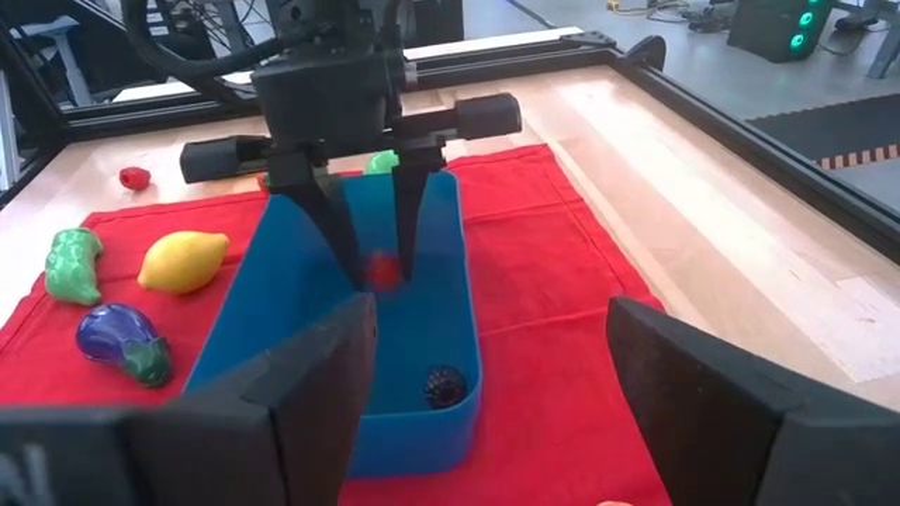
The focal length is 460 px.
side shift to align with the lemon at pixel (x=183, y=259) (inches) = left by 7.7
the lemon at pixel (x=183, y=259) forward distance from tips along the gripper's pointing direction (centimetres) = 20.1
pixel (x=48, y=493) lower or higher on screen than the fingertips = lower
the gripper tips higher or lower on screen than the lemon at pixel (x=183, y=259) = lower
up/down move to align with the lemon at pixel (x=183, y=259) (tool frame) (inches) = down by 2.4
